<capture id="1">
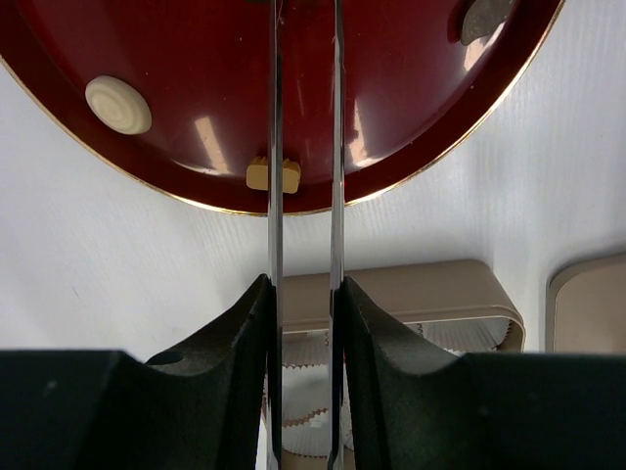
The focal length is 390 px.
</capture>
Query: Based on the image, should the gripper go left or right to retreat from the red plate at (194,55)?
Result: Right
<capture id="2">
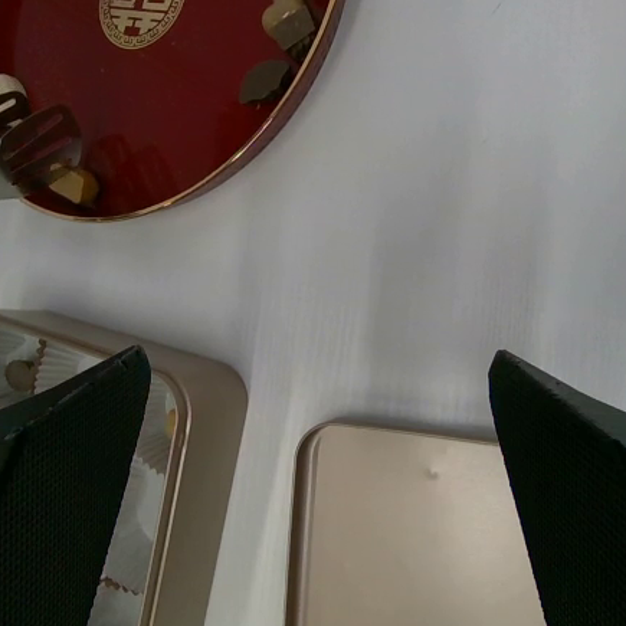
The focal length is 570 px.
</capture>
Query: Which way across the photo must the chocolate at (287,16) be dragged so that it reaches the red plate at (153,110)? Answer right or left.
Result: Left
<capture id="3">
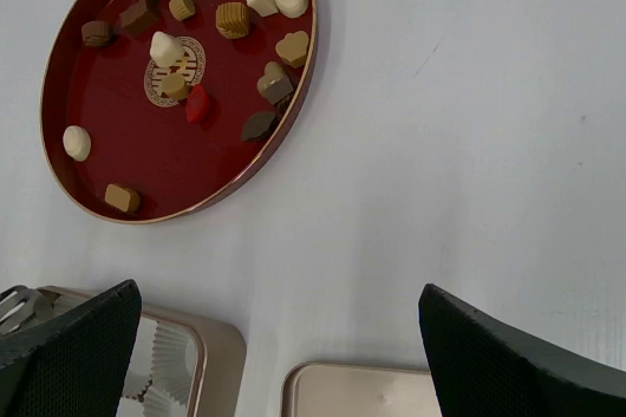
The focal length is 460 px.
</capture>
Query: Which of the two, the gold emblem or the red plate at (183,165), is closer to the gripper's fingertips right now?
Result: The red plate
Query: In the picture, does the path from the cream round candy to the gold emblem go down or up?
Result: Up
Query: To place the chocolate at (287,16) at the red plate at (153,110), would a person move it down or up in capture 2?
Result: Down
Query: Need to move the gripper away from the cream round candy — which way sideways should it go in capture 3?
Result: Right
